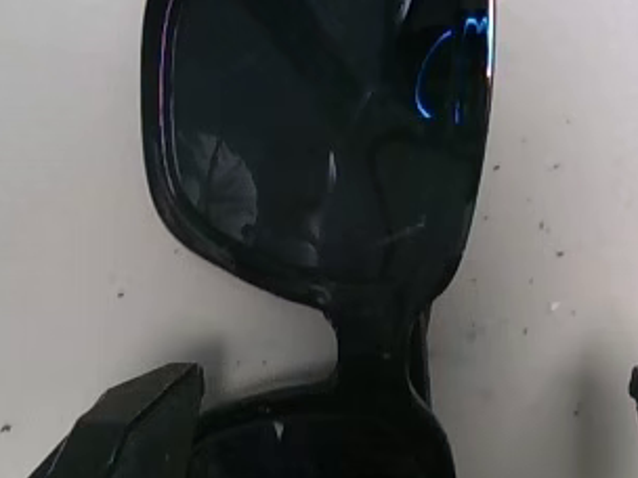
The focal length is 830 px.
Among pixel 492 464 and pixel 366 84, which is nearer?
pixel 366 84

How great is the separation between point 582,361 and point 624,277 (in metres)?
0.017

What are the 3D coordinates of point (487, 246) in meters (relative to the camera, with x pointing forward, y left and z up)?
(0.144, -0.029, -0.001)

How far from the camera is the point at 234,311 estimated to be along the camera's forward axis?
139mm

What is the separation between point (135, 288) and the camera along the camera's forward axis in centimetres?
13.6

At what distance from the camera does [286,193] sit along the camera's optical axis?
123 mm

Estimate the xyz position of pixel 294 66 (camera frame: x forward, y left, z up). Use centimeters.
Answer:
(12.0, 0.3, 2.4)

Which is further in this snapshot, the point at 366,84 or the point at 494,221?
the point at 494,221

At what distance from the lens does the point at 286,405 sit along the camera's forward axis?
0.433ft

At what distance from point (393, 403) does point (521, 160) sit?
47 mm

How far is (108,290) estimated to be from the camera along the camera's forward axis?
5.32 inches

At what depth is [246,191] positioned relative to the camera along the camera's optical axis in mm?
123

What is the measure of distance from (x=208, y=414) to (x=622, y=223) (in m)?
0.080

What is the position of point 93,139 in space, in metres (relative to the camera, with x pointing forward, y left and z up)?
(0.130, 0.035, 0.015)

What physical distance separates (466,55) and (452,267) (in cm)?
3.0

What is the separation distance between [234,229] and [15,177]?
0.035 m

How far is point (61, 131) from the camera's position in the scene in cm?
12.9

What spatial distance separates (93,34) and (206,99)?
21 mm

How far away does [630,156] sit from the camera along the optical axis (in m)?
0.145

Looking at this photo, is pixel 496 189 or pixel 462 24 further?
pixel 496 189

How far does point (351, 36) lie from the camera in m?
0.119
